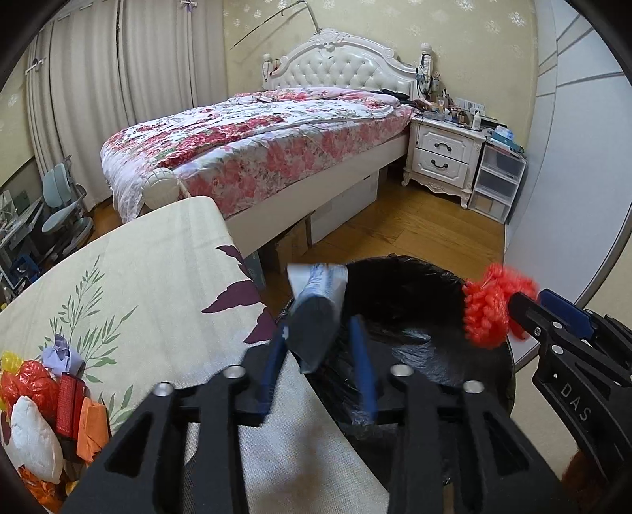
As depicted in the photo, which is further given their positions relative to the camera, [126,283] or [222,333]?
[126,283]

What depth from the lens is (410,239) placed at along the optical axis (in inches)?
49.53

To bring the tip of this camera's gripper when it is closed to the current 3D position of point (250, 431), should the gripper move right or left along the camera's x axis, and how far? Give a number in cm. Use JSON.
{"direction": "left", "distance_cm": 3.9}

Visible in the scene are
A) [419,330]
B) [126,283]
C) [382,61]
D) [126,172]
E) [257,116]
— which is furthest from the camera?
[382,61]

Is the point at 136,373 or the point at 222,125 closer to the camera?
the point at 136,373

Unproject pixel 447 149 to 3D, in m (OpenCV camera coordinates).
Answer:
(0.885, -0.790, 1.343)

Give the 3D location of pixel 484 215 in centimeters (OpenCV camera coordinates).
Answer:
(123.6, -37.3, 145.7)

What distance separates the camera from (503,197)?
1.300 m

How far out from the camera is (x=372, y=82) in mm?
1630

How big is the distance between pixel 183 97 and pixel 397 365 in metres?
3.224

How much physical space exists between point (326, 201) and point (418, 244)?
561 mm

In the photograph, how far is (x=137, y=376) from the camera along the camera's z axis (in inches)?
4.97

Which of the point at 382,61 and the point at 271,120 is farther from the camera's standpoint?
the point at 382,61

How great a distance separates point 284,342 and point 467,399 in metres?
0.075

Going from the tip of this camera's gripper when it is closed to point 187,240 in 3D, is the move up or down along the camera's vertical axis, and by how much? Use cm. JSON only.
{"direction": "up", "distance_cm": 6.3}

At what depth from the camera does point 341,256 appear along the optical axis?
1.168 meters

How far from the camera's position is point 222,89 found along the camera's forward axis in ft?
7.764

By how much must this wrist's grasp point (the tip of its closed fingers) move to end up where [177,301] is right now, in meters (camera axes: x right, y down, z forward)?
(-0.118, -0.004, 0.049)

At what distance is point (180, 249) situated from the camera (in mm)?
230

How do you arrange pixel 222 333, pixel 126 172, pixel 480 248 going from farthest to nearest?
pixel 480 248
pixel 126 172
pixel 222 333

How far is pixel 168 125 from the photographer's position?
1.240m

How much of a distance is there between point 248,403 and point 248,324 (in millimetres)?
108

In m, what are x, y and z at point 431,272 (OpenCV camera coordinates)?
(0.149, 0.008, 0.296)

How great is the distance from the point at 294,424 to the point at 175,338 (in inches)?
4.18

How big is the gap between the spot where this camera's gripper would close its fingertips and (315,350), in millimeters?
31

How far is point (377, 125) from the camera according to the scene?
3.610 feet

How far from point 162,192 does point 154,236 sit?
0.841 ft
